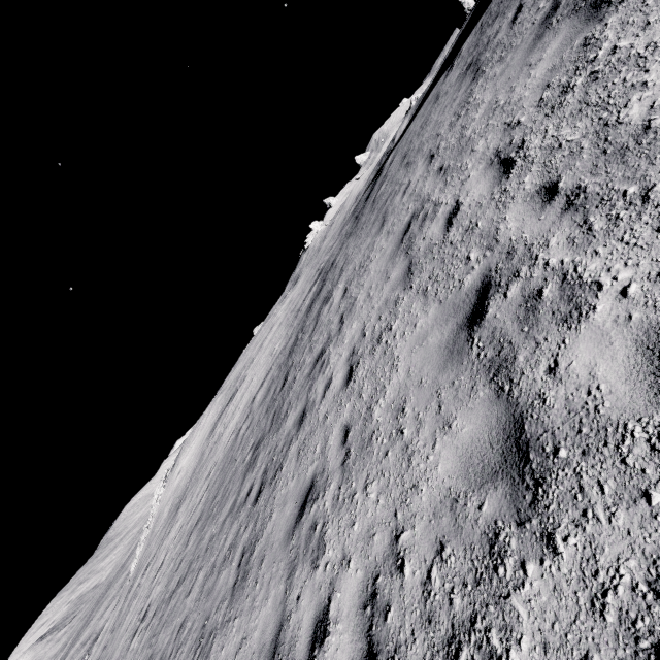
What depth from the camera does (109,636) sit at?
24.3m

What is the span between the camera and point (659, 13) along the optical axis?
3.24m

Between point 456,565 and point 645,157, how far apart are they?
353 centimetres

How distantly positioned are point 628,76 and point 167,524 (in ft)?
103

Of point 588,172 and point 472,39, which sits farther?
point 472,39

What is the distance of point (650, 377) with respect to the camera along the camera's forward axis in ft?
6.31

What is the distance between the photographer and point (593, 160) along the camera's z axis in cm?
313

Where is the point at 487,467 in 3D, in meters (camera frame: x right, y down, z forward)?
(1.25, 1.10, 2.63)

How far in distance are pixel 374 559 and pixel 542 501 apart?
1902 mm

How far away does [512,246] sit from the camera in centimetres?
364

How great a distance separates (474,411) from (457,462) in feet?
1.57

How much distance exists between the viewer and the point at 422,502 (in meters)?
3.09

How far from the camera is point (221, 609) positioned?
21.6 ft

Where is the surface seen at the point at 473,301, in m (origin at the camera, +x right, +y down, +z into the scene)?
(1.66, -0.33, 3.82)

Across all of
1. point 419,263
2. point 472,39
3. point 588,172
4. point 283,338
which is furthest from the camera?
point 283,338

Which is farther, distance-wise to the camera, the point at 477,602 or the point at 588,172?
the point at 588,172

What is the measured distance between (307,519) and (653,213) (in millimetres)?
5285

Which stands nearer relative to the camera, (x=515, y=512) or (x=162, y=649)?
(x=515, y=512)

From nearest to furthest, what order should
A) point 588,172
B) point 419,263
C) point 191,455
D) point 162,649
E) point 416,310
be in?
point 588,172 → point 416,310 → point 419,263 → point 162,649 → point 191,455

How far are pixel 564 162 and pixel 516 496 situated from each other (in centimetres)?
338

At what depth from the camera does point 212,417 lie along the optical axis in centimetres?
3186

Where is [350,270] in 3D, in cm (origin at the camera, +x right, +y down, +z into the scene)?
(66, -194, 1077)

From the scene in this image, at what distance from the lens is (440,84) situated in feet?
41.0
